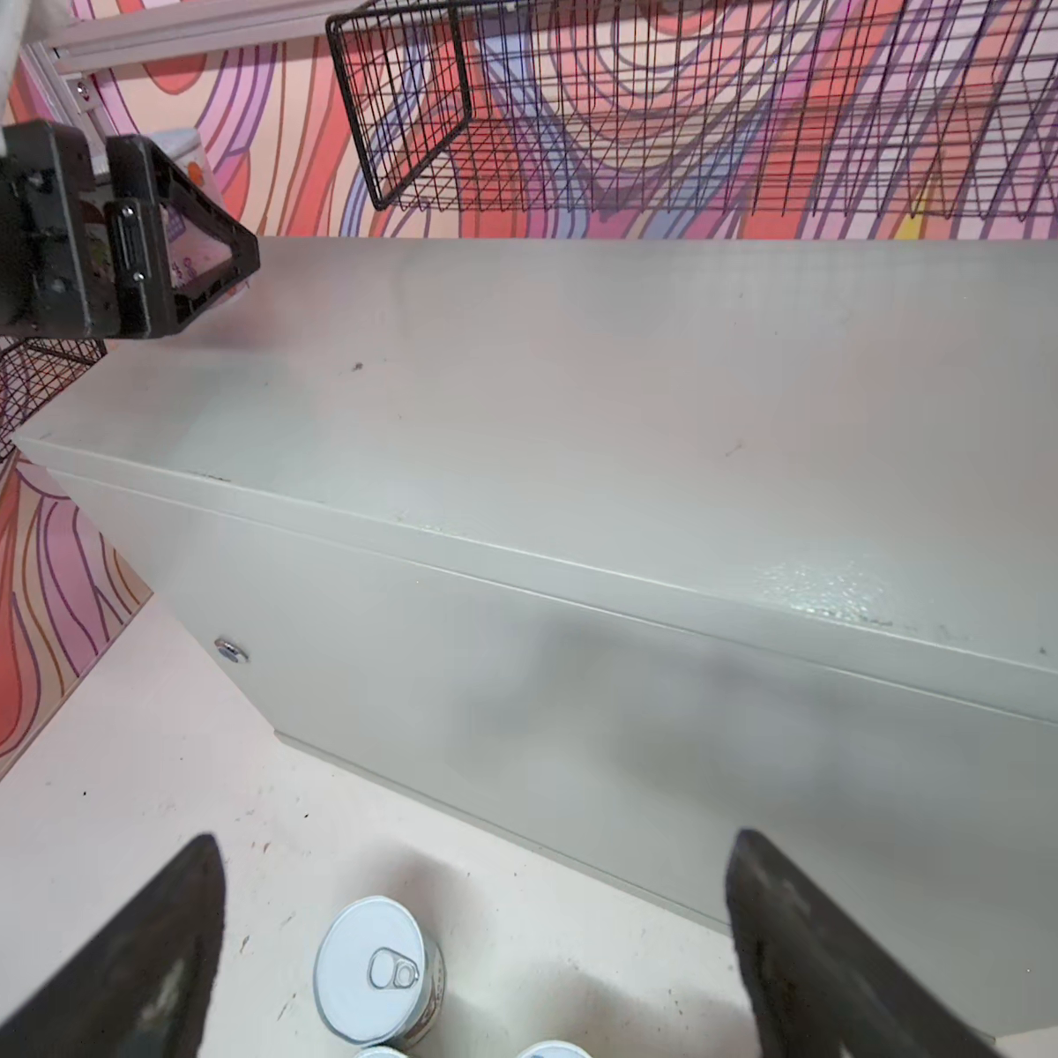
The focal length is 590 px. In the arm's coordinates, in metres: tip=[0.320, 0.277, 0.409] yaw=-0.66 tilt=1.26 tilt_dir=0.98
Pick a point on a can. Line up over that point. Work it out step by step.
Can: pixel (374, 972)
Where the gripper would land: (499, 941)
Gap right in the picture ≈ -0.119 m
Gap up in the picture ≈ 0.048 m, after correcting for the viewing angle (in raw pixels, the point is below the landing spot)
Picture right, in the arm's axes = (cos(yaw), sin(yaw)) = (cos(-0.66), sin(-0.66)) = (0.790, -0.613)
Picture up, in the arm's axes = (-sin(yaw), cos(yaw)) = (0.613, 0.790)
Move = gap right · picture right + gap up · picture up = -0.119 · (0.790, -0.613) + 0.048 · (0.613, 0.790) = (-0.065, 0.111) m
Target = tip + move = (0.320, 0.277) + (-0.065, 0.111) = (0.255, 0.388) m
Length of the move = √((-0.065)² + 0.111²) = 0.129 m
Lined up to begin with (within 0.02 m)? 0.129 ≥ 0.02, so no
